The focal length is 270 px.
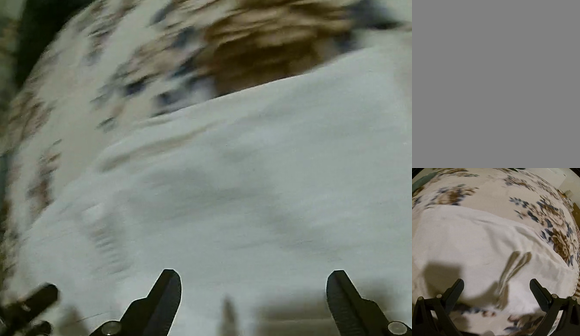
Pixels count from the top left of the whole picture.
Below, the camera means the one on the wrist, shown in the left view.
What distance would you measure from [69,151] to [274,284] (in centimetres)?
49.3

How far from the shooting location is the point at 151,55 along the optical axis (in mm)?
372

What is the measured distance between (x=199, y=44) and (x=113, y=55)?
0.23 meters

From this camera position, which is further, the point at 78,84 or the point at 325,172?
the point at 78,84

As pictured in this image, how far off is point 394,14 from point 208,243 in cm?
28.4

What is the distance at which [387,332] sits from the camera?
5.6 centimetres

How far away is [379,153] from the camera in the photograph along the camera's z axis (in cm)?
16.2

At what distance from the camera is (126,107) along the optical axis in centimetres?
37.6

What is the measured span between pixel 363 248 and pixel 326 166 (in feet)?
0.22

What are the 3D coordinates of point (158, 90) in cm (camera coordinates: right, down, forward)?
(-6.3, -9.9, 33.2)

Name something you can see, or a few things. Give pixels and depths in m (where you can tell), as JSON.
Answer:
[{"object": "pants", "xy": [277, 179]}, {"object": "bedspread", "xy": [255, 18], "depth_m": 0.265}]

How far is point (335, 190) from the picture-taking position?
0.18 meters

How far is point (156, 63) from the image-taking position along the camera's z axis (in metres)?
0.36

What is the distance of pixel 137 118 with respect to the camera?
0.35 meters

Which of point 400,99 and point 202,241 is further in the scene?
point 202,241

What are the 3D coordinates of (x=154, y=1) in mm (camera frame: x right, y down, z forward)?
(-112, -317, 437)

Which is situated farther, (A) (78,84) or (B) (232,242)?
(A) (78,84)

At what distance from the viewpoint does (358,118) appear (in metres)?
0.17
